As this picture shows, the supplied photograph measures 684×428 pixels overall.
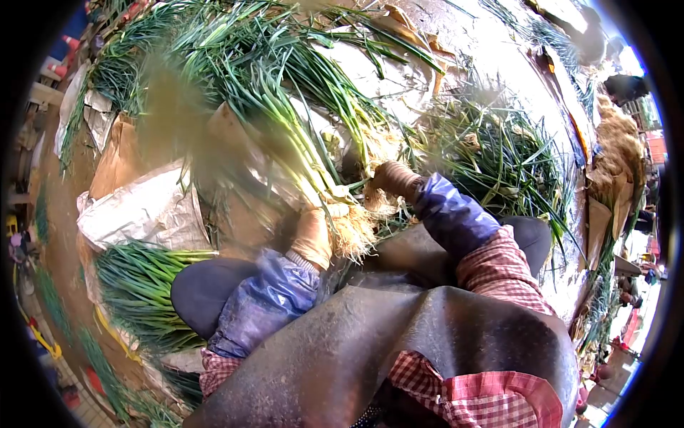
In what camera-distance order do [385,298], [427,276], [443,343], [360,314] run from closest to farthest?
[443,343] → [360,314] → [385,298] → [427,276]

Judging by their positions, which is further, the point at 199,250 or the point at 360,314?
the point at 199,250

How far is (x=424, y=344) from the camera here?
0.148 meters

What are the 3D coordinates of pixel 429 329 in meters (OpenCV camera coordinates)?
(0.082, 0.105, 0.170)

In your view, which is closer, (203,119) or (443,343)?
(443,343)

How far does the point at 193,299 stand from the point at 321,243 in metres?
0.246

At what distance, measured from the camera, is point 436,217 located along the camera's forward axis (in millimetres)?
384

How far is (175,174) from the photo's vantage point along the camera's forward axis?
0.586 metres

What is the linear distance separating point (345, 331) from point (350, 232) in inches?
7.07

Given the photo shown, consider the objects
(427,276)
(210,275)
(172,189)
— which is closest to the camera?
(210,275)

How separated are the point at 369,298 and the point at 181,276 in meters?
0.339

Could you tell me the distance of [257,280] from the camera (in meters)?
0.318

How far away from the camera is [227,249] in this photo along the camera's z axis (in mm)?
678

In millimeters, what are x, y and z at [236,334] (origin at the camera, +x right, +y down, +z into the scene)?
(-144, 166, 248)

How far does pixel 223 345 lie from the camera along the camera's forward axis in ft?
0.784

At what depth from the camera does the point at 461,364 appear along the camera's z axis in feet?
0.446

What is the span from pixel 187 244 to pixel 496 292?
0.872 meters

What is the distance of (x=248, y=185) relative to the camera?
0.670m

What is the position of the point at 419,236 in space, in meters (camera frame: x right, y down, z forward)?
(0.210, 0.055, 0.553)

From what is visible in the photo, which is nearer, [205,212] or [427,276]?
[427,276]

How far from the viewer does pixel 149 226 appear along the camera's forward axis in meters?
0.585

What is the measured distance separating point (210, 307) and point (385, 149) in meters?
0.554

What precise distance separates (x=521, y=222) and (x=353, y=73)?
67.0 centimetres
